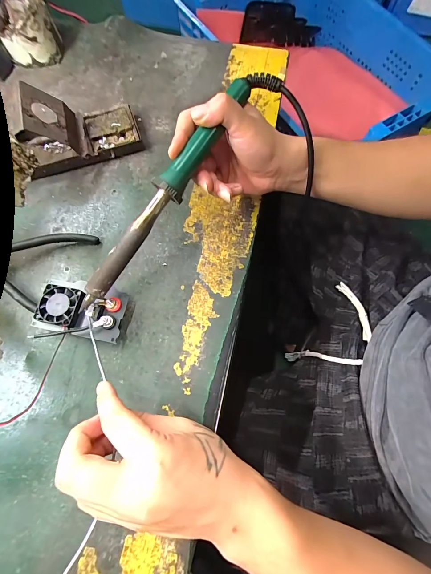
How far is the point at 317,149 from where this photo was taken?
0.997ft

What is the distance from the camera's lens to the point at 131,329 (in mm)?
321

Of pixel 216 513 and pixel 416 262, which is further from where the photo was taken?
pixel 416 262

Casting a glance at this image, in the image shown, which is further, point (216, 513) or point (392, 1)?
point (392, 1)

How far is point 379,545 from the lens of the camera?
0.241m

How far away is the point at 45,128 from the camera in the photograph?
1.087ft

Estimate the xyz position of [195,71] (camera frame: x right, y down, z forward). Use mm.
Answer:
(-30, -329, 443)

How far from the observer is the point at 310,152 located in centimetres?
29.8

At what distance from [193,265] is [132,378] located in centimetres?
14.1

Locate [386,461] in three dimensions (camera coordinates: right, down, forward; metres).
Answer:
(0.203, 0.207, 0.343)

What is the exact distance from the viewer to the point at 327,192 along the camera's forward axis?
32.8 cm

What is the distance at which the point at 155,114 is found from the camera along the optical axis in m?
0.418

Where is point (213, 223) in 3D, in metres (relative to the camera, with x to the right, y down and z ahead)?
(-0.003, -0.079, 0.362)

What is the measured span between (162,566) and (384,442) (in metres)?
0.278

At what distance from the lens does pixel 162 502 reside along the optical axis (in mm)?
180

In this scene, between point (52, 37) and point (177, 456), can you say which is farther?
point (52, 37)

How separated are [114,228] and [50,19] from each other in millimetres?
347

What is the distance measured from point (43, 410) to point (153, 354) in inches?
4.77

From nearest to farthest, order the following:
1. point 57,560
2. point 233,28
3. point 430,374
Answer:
point 57,560 → point 430,374 → point 233,28

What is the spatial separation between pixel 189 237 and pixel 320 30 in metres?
0.838

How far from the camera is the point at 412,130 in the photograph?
0.570 m

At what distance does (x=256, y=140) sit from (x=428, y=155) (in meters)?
0.195

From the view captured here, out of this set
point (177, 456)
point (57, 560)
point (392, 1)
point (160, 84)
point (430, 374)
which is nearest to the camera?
point (177, 456)
